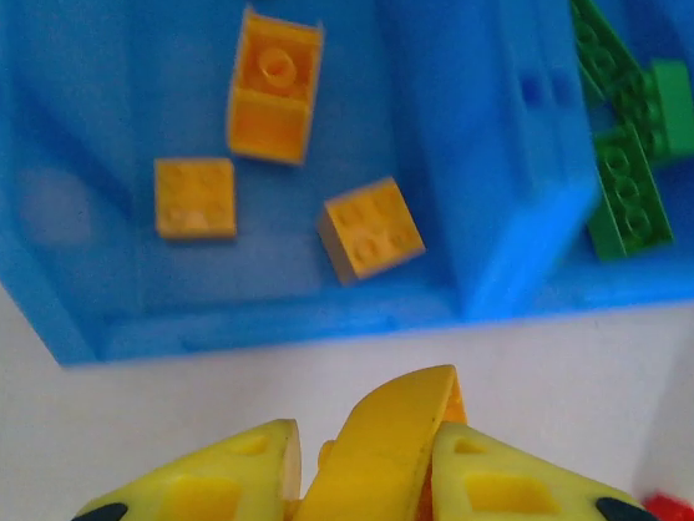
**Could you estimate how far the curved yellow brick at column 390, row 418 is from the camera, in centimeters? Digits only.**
8.5

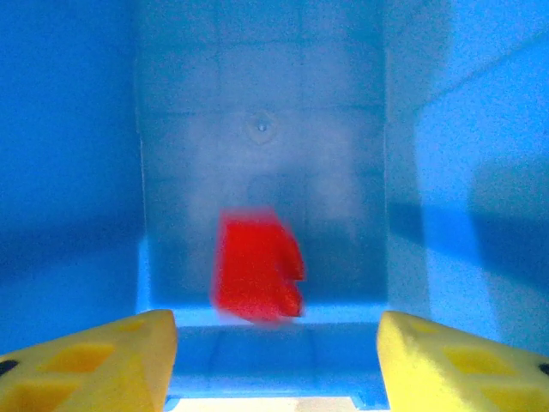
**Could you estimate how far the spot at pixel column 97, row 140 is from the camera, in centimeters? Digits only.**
13.4

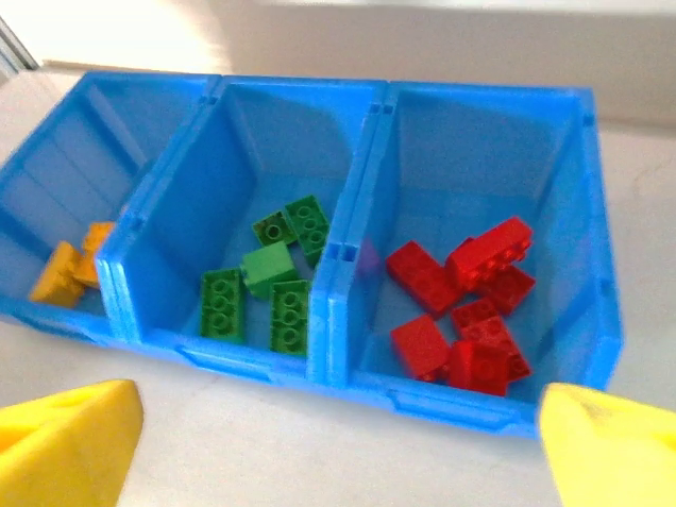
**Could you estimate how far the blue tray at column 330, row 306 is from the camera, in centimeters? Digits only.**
23.9

